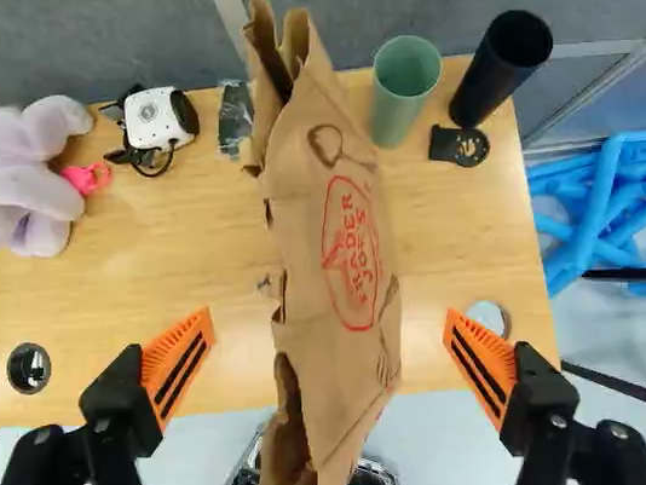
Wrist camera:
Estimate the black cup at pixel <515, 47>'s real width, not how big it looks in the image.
around 8 cm
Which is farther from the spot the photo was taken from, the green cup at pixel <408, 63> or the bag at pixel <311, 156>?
the green cup
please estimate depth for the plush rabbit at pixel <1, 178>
around 41 cm
